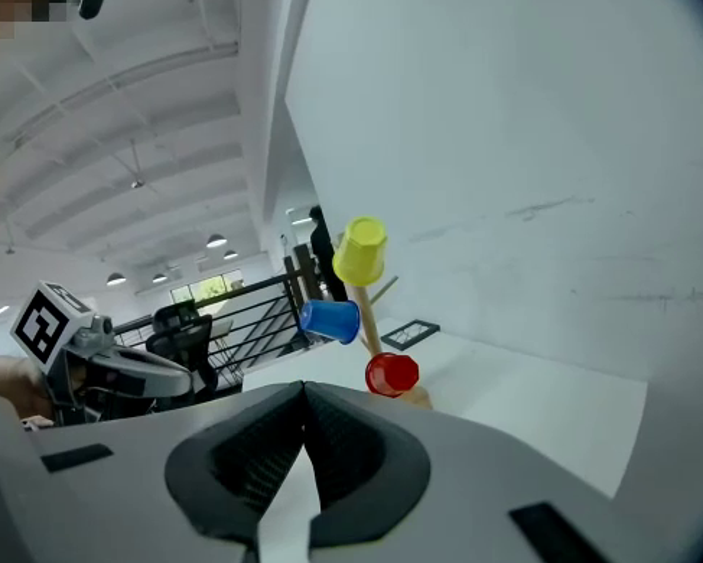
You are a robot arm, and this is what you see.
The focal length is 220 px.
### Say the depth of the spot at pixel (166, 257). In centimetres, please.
393.4 cm.

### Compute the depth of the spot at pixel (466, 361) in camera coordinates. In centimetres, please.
47.0 cm.

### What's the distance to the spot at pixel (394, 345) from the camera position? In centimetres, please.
64.4 cm.

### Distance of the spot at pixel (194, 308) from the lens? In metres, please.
1.187 m.

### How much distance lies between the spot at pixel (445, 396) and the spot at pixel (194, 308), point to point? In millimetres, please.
1447 mm.

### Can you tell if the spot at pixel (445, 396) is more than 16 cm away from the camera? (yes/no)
Yes.

